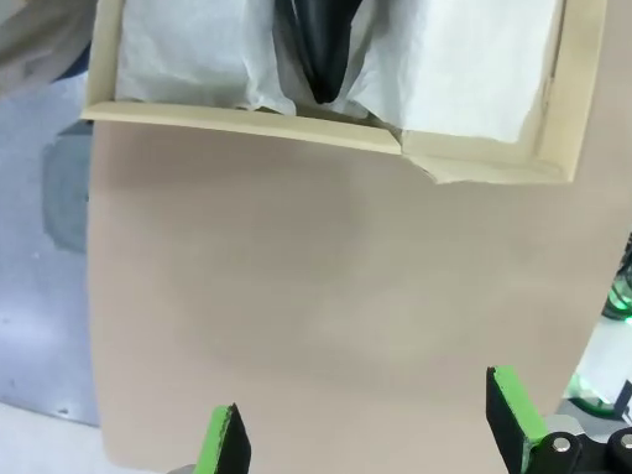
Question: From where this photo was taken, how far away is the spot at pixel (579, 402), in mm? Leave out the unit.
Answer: 701

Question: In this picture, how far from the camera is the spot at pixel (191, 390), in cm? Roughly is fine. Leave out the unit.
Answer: 47

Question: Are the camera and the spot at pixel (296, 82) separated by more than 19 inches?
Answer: No.

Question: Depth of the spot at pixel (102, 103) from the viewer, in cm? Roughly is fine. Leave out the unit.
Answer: 27

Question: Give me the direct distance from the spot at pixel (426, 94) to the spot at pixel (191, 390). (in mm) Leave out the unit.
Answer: 388

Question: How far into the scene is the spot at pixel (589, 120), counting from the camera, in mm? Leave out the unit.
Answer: 413

